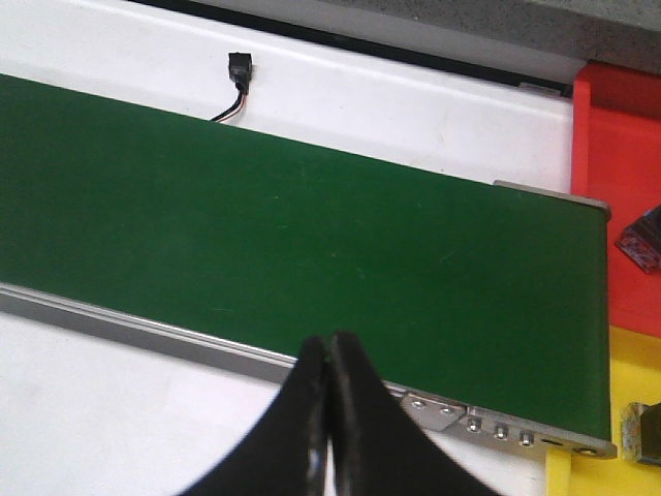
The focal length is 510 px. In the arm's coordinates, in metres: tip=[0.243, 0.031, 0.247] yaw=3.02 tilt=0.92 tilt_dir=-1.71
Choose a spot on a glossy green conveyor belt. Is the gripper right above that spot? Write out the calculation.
Glossy green conveyor belt: at (253, 238)
Going straight down, the gripper lands at: (330, 475)
Gap right in the image ~ -0.048 m
Gap up in the image ~ 0.133 m
Image right, in the arm's axes = (cos(yaw), sin(yaw)) = (cos(3.02), sin(3.02)) = (-0.993, 0.121)
Image up, in the arm's axes = (-sin(yaw), cos(yaw)) = (-0.121, -0.993)
Move = gap right * image right + gap up * image up = -0.048 * (-0.993, 0.121) + 0.133 * (-0.121, -0.993) = (0.032, -0.138) m
New position = tip + move = (0.243, 0.031) + (0.032, -0.138) = (0.275, -0.107) m
Distance to move = sqrt(0.032**2 + (-0.138)**2) = 0.142 m
Lined up (within 0.02 m)? 0.142 >= 0.02, so no
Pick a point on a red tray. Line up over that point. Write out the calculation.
Red tray: at (616, 160)
Going straight down, the gripper lands at: (330, 475)
Gap right in the image ~ 0.250 m
Gap up in the image ~ 0.255 m
Image right, in the arm's axes = (cos(yaw), sin(yaw)) = (cos(3.02), sin(3.02)) = (-0.993, 0.121)
Image up, in the arm's axes = (-sin(yaw), cos(yaw)) = (-0.121, -0.993)
Move = gap right * image right + gap up * image up = 0.250 * (-0.993, 0.121) + 0.255 * (-0.121, -0.993) = (-0.279, -0.223) m
New position = tip + move = (0.243, 0.031) + (-0.279, -0.223) = (-0.036, -0.192) m
Distance to move = sqrt((-0.279)**2 + (-0.223)**2) = 0.357 m
Lined up before the move (within 0.02 m)? 0.357 >= 0.02, so no
